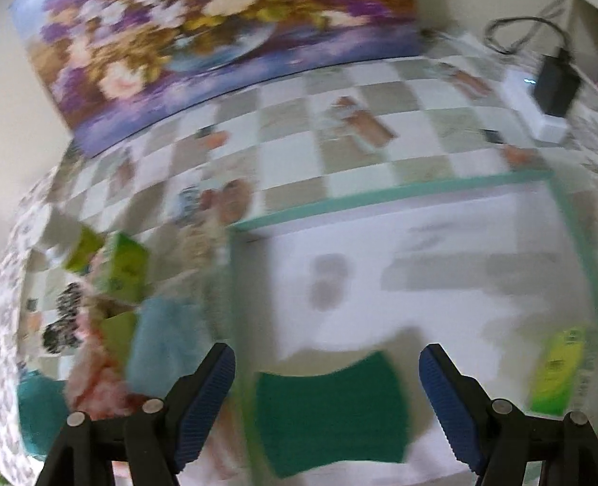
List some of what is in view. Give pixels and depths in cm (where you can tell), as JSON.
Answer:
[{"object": "charger block", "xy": [553, 89]}, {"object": "green packet", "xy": [558, 370], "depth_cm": 13.0}, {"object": "light blue cloth", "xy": [162, 346], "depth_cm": 19.2}, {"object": "green sponge", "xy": [334, 418], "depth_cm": 15.2}]

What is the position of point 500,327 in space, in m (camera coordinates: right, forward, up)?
(0.149, 0.174, -0.061)

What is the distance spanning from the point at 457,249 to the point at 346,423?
0.155m

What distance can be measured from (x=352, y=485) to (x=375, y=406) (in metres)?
0.074

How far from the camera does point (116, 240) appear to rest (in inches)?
9.70

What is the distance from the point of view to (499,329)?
0.174 m

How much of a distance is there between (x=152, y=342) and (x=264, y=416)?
0.100 metres

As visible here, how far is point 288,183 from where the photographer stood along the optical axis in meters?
0.278

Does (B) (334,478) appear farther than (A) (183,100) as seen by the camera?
No

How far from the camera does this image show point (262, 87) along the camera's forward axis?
0.374 meters

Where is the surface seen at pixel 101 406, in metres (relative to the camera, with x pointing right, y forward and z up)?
(-0.163, 0.168, -0.124)

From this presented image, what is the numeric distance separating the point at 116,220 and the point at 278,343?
276 millimetres

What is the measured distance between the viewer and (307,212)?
231mm

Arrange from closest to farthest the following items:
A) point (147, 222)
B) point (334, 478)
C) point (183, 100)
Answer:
point (334, 478)
point (147, 222)
point (183, 100)

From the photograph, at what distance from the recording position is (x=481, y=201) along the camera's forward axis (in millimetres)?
221

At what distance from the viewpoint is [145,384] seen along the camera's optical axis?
17.2 cm

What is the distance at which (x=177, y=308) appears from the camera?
0.222m

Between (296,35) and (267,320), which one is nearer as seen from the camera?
(267,320)
